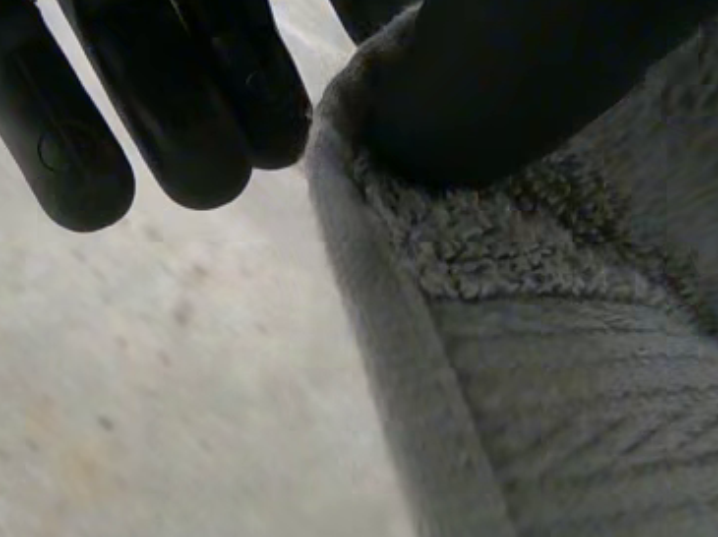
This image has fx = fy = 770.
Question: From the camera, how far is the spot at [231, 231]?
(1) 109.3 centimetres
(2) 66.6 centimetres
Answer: (2)

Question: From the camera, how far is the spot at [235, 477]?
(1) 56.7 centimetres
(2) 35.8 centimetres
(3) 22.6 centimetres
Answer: (1)

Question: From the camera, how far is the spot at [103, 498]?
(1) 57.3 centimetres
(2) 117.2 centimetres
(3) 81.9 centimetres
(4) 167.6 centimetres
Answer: (1)

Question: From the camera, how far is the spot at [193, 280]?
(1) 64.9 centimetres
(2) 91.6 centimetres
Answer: (1)

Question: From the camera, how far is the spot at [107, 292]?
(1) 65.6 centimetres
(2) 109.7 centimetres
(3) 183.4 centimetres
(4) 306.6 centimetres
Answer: (1)

